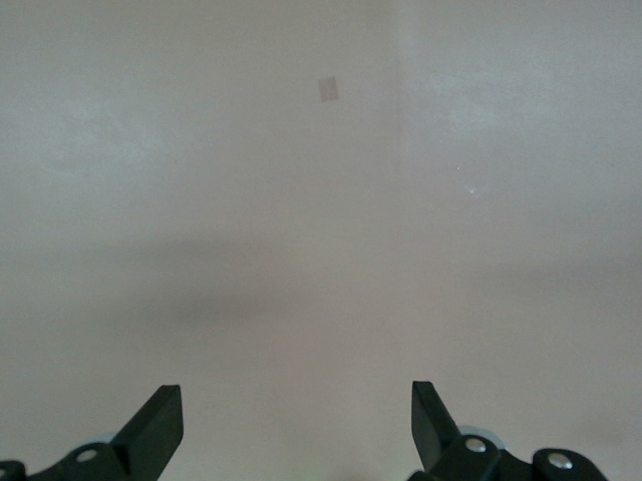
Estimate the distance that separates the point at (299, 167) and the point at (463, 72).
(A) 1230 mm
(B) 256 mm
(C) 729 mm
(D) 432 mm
(B) 256 mm

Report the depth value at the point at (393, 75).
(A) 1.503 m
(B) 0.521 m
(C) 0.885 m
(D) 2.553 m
(B) 0.521 m

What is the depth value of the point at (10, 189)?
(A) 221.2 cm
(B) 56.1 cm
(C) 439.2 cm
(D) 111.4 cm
(B) 56.1 cm

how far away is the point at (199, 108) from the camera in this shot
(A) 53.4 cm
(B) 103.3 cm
(A) 53.4 cm

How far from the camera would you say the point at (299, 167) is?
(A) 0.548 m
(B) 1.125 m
(A) 0.548 m

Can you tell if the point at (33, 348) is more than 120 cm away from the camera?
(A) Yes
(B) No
(B) No

